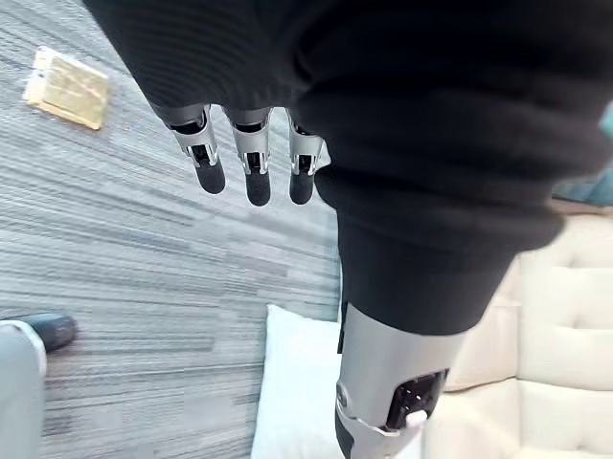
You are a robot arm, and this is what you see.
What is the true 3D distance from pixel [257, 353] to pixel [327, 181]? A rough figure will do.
roughly 70 cm
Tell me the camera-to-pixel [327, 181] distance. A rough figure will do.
I'd estimate 6 cm.
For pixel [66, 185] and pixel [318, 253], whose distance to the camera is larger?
Pixel [318, 253] is farther.
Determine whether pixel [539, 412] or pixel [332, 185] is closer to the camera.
I'd say pixel [332, 185].
